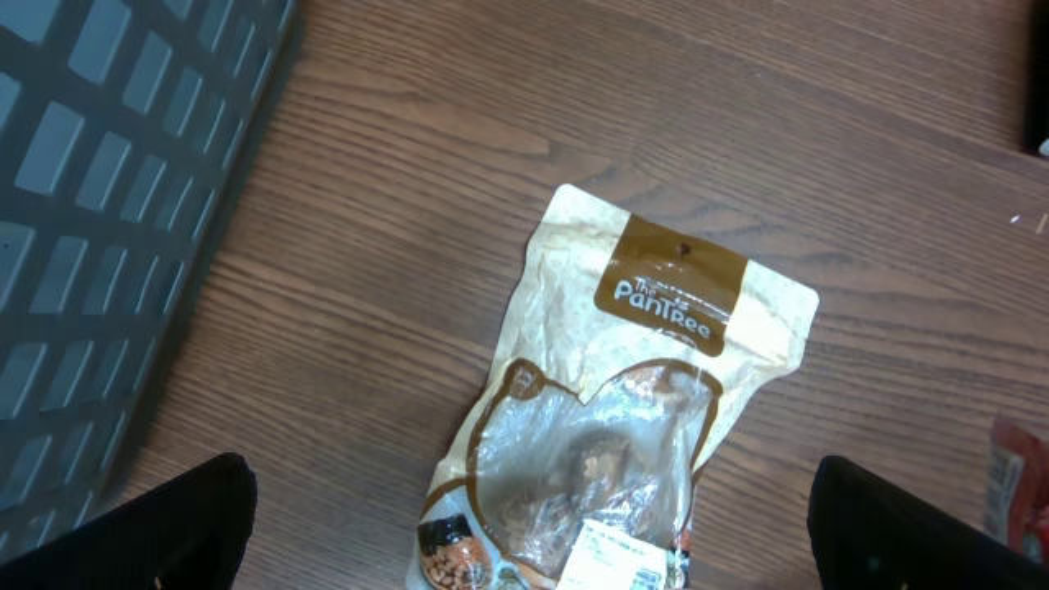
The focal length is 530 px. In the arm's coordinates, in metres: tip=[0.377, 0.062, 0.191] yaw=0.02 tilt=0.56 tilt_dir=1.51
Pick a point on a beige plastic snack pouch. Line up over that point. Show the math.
Beige plastic snack pouch: at (653, 325)
Going straight down, the gripper lands at: (504, 397)
Error right in the picture ≈ 0.074 m
Error up in the picture ≈ 0.039 m
Picture right, in the arm's axes = (cos(yaw), sin(yaw)) = (cos(0.02), sin(0.02)) = (1.000, 0.020)
Picture up, in the arm's axes = (-sin(yaw), cos(yaw)) = (-0.020, 1.000)
Move = error right × picture right + error up × picture up = 0.074 × (1.000, 0.020) + 0.039 × (-0.020, 1.000) = (0.073, 0.040) m
New position = tip + move = (0.377, 0.062) + (0.073, 0.040) = (0.450, 0.102) m
Length of the move = √(0.073² + 0.040²) = 0.083 m
Lined up to begin with (within 0.02 m)? 0.083 ≥ 0.02, so no
